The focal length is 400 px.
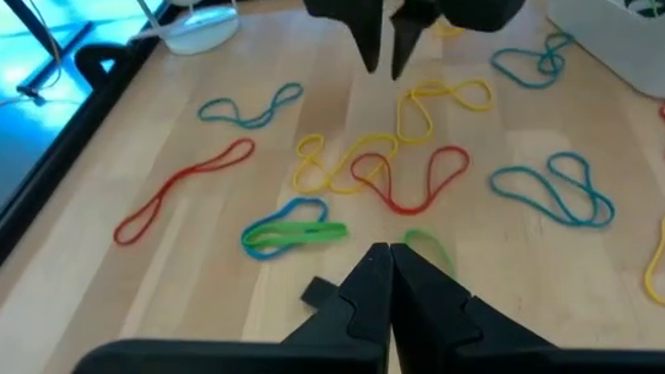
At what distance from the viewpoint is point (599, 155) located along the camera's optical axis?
297 millimetres

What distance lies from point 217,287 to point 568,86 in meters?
0.34

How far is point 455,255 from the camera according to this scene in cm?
26.8

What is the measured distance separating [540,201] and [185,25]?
48.5 centimetres

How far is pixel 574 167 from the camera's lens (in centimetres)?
29.5

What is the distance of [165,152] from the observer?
40.4 cm

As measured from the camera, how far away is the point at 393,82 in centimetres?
40.4

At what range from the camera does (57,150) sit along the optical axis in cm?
41.8

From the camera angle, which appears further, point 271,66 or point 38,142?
point 38,142

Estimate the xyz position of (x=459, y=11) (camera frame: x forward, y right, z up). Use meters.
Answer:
(0.252, 0.081, 0.111)

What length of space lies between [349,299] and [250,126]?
0.35m

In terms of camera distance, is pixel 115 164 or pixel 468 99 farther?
pixel 115 164

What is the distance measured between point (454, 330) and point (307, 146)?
315 millimetres

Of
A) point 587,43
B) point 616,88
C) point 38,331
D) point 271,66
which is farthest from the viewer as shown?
point 271,66

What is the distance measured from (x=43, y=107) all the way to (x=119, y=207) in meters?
2.52

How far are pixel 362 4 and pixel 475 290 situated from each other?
188 mm

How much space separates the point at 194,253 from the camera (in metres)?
0.31

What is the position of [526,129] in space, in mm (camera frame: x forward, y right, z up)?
(328, 162, 48)

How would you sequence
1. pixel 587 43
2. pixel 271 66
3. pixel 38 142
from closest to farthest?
pixel 587 43 < pixel 271 66 < pixel 38 142

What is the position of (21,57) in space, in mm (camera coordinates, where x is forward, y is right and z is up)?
(2865, -2213, 925)

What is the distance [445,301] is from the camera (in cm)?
7.1

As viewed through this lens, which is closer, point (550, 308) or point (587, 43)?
point (550, 308)

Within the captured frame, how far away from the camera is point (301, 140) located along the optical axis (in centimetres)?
37.3
